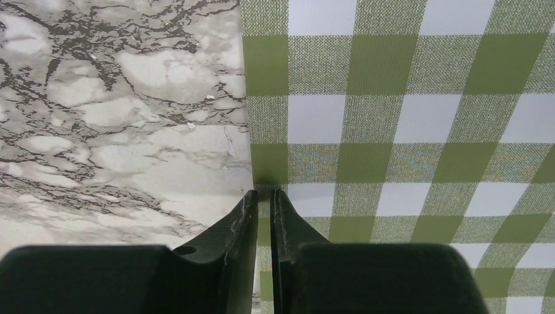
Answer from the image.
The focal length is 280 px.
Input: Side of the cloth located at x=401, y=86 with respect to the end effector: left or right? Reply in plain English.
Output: Relative to my fingers, the cloth is on my right.
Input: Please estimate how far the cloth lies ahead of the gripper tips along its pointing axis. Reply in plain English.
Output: In the gripper's forward direction, the gap from the tips to the cloth measures 2.0 centimeters.
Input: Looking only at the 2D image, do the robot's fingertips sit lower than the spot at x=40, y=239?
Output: No.
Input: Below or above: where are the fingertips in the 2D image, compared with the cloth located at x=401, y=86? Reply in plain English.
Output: In the 2D image, the fingertips are below the cloth located at x=401, y=86.
